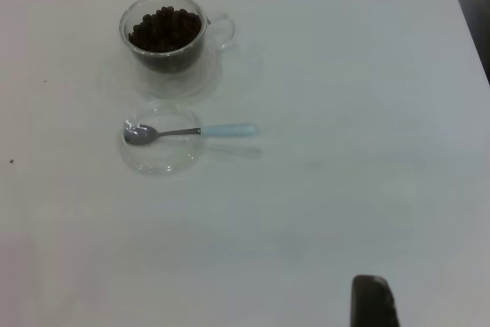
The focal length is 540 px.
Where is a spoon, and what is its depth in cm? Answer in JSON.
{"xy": [138, 134], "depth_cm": 56.2}
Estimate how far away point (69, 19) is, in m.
0.66
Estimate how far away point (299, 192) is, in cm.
53.0
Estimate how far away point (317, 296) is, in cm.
47.6
